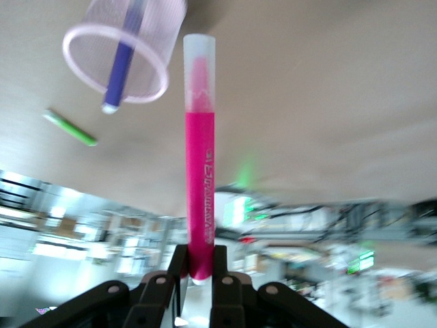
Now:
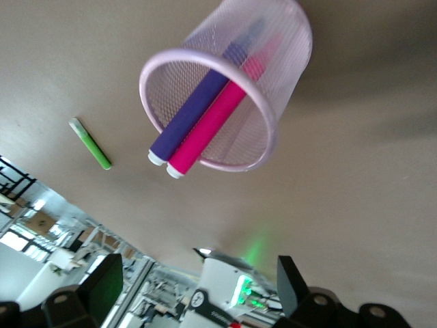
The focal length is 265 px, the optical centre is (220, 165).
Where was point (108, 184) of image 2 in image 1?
[102, 159]
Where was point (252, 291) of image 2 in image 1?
[254, 207]
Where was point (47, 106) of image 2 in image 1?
[20, 108]
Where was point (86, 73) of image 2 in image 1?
[37, 66]
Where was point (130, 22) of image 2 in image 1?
[49, 11]
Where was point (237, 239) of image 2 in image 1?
[221, 167]
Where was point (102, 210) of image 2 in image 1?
[109, 187]
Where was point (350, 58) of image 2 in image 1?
out of view
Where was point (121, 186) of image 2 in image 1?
[112, 157]
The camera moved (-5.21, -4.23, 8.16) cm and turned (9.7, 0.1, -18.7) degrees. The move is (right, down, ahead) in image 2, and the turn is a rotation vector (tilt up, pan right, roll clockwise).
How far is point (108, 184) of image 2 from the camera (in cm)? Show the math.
Same point in image 1: (102, 159)
Lens distortion: small
With the camera's turn undone = (102, 159) rotated by (-9.7, -0.1, 18.7) degrees = (103, 166)
Shift in y = 166 - 184 = -18 px
Pixels from centre = 166 - 165 = 1 px
Depth = (focal length × move down - pixels from centre × move ahead) / shift = (265 × (-4.23) - 1 × 8.16) / (-18) = (-1120.95 - 8.16) / (-18) = -1129.11 / (-18) = 62.7 cm
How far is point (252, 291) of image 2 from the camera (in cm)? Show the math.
Same point in image 1: (254, 207)
Lens distortion: small
With the camera's turn undone = (254, 207) rotated by (-9.7, -0.1, 18.7) degrees = (232, 263)
Shift in y = 263 - 291 = -28 px
Pixels from centre = 263 - 165 = 98 px
Depth = (focal length × move down - pixels from centre × move ahead) / shift = (265 × (-4.23) - 98 × 8.16) / (-28) = (-1120.95 - 799.68) / (-28) = -1920.63 / (-28) = 68.6 cm
